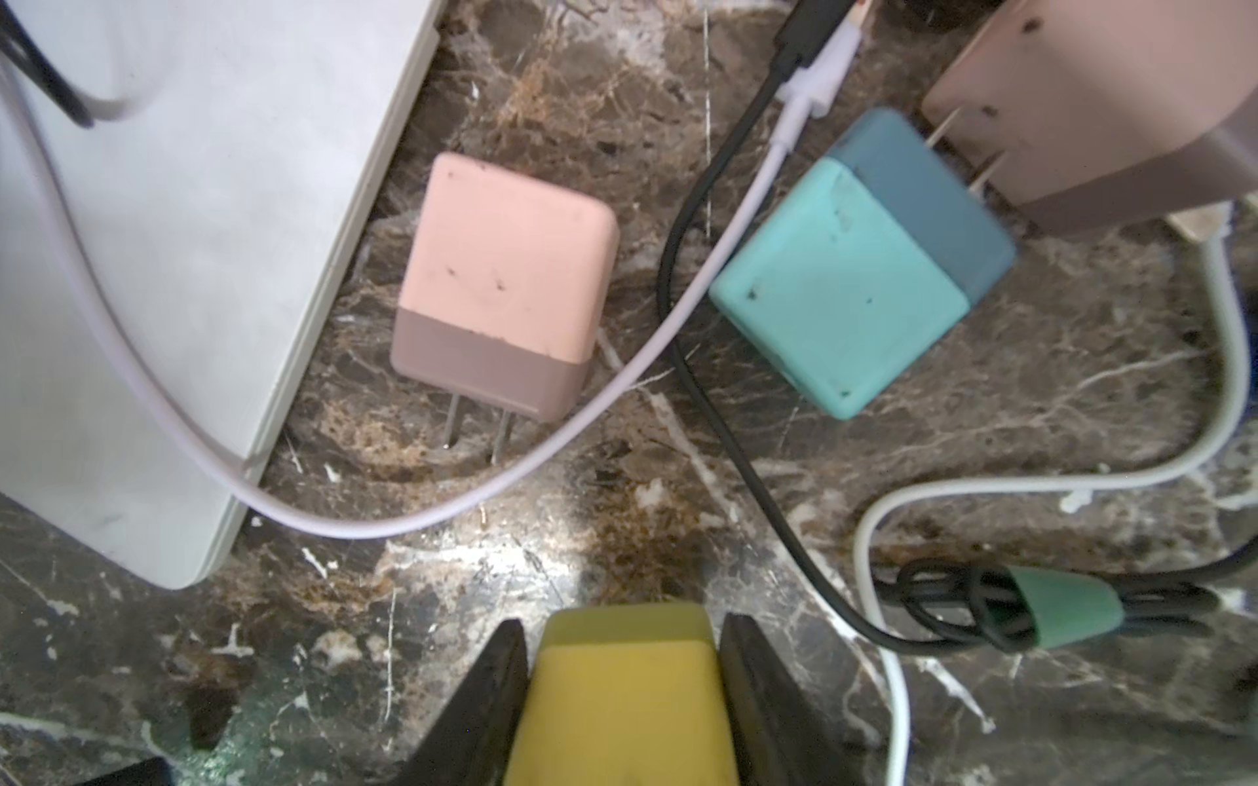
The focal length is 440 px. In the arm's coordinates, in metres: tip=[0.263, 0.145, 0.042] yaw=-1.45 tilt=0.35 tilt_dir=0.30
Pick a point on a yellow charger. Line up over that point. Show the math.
Yellow charger: pixel (624, 709)
Going straight down, the gripper lands at: (629, 642)
Offset right in the picture ≈ 0.000 m
Offset up in the picture ≈ 0.001 m
Picture right, in the arm's axes = (cos(yaw), sin(yaw)) = (cos(-1.45), sin(-1.45)) = (0.121, -0.993)
Picture up, in the arm's axes = (-sin(yaw), cos(yaw)) = (0.993, 0.121)
Move = offset right · picture right + offset up · picture up = 0.000 · (0.121, -0.993) + 0.001 · (0.993, 0.121) = (0.001, 0.000) m
Goal = tip + move = (0.263, 0.145) + (0.001, 0.000) = (0.264, 0.145) m
Length of the move = √(0.001² + 0.000²) = 0.001 m
Already lined up (within 0.02 m)? 0.001 < 0.02, so yes
